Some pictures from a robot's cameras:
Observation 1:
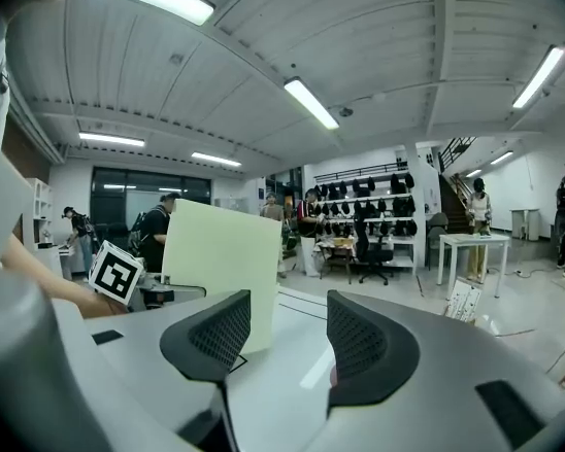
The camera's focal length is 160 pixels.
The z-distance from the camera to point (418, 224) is 2.38 m.
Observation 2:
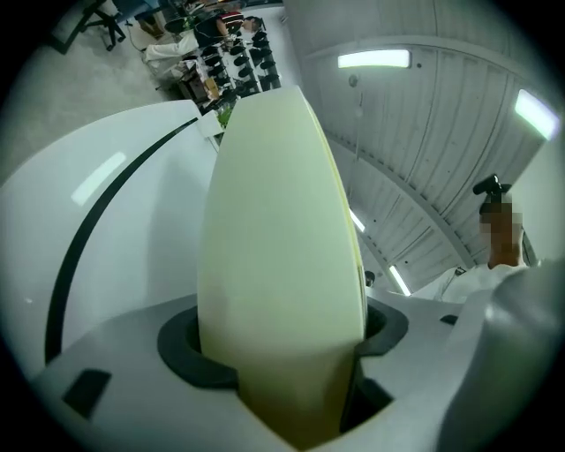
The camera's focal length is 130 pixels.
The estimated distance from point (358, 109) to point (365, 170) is 1.28 m.
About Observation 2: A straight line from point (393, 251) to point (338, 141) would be 2.80 m long.
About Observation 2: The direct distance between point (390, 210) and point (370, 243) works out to 1.33 m.
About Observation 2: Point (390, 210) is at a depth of 2.26 m.
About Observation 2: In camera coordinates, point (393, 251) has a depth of 2.51 m.
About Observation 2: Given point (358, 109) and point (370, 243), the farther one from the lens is point (370, 243).
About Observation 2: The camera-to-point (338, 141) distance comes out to 2.68 m.
